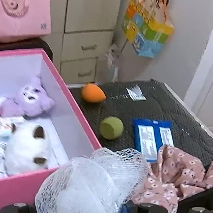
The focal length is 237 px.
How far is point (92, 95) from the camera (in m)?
0.503
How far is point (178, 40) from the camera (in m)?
0.939
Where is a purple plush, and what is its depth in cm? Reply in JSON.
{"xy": [27, 100], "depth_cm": 42.3}
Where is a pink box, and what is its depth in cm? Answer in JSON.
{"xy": [2, 194], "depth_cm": 23.9}
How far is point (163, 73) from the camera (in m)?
1.086
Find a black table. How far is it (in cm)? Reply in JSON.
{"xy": [157, 104], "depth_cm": 55.7}
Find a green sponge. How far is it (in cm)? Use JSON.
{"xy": [112, 128], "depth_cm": 41.9}
